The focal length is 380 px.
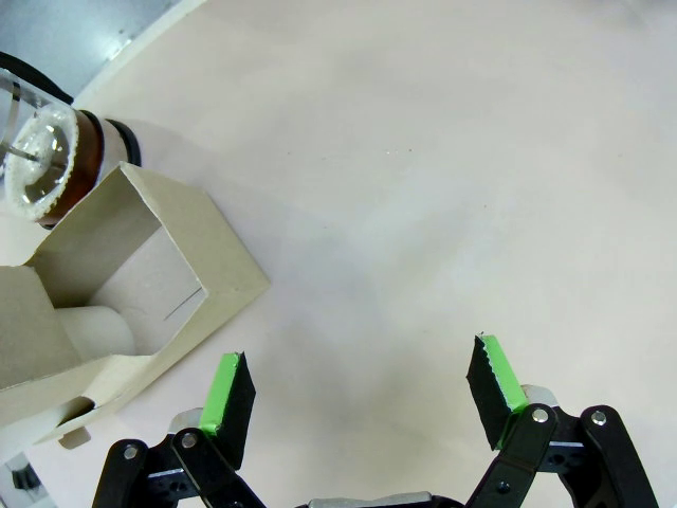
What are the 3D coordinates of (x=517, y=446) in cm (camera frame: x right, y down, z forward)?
(4.2, 4.3, 7.5)

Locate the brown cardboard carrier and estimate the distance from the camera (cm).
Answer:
(201, 249), 18.6 cm

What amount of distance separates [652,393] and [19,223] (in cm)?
58.1

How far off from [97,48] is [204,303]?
6.528 feet

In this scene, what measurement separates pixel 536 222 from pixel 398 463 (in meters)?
0.183

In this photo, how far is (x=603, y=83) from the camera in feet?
0.725

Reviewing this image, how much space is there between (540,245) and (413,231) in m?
0.085

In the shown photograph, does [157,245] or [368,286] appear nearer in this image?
[368,286]

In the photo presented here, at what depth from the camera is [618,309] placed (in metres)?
0.214

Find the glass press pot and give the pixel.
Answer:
[41, 159]

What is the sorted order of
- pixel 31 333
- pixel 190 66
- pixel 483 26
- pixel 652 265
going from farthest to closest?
pixel 190 66
pixel 483 26
pixel 652 265
pixel 31 333

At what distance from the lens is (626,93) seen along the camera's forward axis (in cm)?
21.8

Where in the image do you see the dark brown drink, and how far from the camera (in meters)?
[91,159], 0.207 meters

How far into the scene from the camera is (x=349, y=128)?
247mm

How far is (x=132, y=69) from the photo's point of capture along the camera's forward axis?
10.99 inches

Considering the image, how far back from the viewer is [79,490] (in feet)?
0.883

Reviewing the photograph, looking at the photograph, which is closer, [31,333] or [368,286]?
[31,333]

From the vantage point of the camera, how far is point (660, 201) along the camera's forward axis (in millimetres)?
211

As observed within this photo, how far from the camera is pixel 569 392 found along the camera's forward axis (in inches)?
8.53

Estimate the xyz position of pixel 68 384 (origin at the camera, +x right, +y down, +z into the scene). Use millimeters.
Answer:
(-130, 60, 145)
